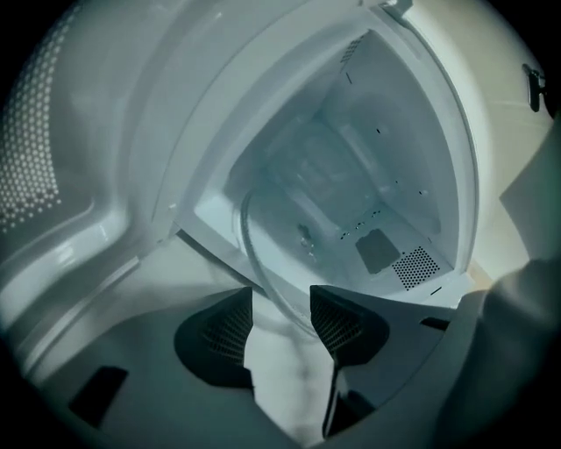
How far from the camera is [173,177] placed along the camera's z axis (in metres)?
0.060

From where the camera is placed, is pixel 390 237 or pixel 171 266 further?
pixel 390 237

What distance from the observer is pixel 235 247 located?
0.364 ft

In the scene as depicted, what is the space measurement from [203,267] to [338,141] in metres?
0.344

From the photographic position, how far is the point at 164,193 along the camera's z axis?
62 mm

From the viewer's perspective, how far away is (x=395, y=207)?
0.827ft

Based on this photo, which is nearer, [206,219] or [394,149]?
[206,219]

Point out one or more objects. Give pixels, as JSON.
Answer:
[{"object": "clear glass turntable plate", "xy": [249, 232]}]

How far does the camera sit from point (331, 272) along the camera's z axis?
0.713ft

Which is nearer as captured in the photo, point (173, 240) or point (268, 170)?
point (173, 240)

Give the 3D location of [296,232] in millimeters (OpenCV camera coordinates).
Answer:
(25, 16, 215)

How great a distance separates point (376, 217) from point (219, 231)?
0.354 m

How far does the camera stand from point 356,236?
1.029ft

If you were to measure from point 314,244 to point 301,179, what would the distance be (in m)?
0.168

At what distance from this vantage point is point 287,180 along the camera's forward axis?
0.320 m

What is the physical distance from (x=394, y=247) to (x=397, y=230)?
0.152 feet

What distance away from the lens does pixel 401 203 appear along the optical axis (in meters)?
0.226

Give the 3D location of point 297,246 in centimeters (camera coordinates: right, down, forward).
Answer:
(2.3, 3.4, 18.6)
